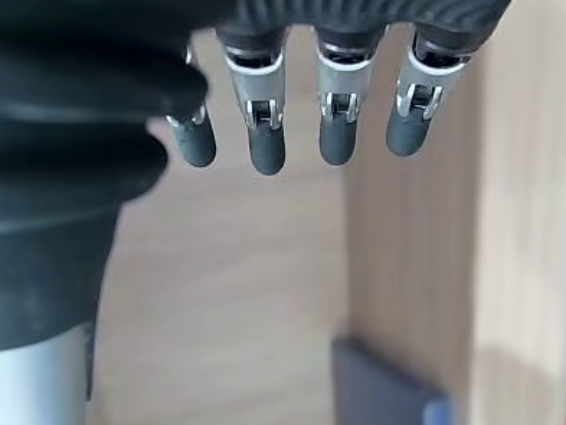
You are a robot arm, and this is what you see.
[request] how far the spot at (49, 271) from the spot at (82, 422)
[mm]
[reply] Around 39 mm.
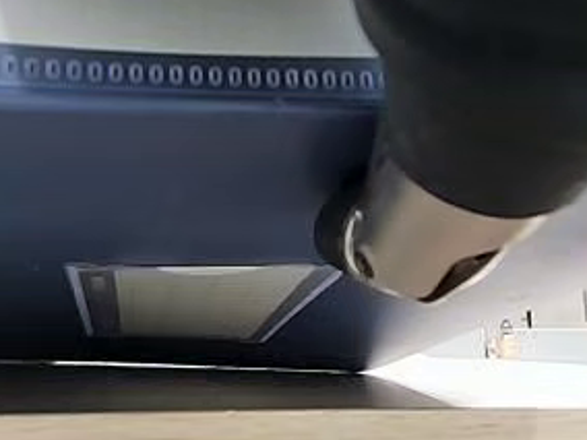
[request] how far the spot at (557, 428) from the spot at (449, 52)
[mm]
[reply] Around 120 mm.
